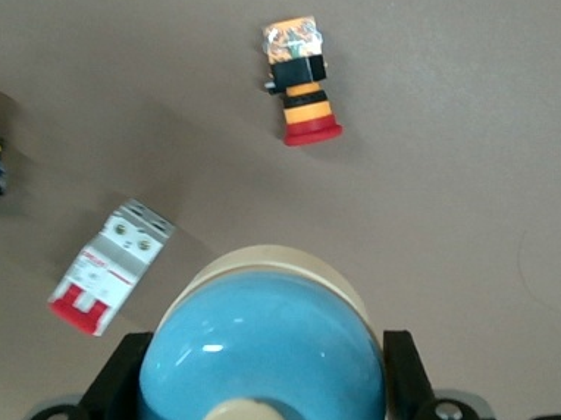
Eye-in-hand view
At a constant speed, which of the breaker or the blue bell would the camera reach sooner if heading straight for it?
the blue bell

Between saying the breaker is on the photo's right and saying it is on the photo's left, which is the mistake, the second or the first?
the first

Suppose two copies of the breaker slid sideways at the same speed in opposite directions. Which way, right or left, is the one that exits the photo first going?
left

If an ultrasonic sensor beside the lens pinged both, which echo would return first: the breaker or the blue bell?
the blue bell

